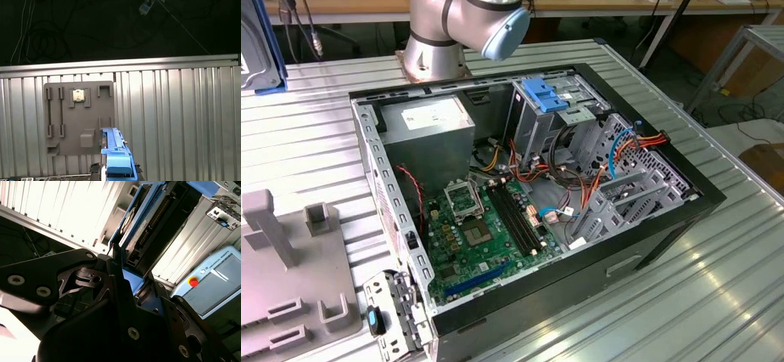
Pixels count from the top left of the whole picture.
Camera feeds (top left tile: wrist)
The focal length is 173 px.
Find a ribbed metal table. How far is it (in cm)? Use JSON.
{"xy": [180, 130], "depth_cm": 52.3}
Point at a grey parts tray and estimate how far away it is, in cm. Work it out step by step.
Pixel: (78, 117)
Opposite edges: (77, 81), (81, 154)
Size in pixels = √((81 − 77)² + (154 − 81)²) = 73 px
Physical size ≈ 21.9 cm
Depth = focal length × physical size / size in pixels = 173 × 21.9 / 73 = 51.9 cm
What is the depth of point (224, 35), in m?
1.345
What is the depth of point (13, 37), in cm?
135.2
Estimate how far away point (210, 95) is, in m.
0.521
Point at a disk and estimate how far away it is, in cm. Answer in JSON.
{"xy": [116, 153], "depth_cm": 13.4}
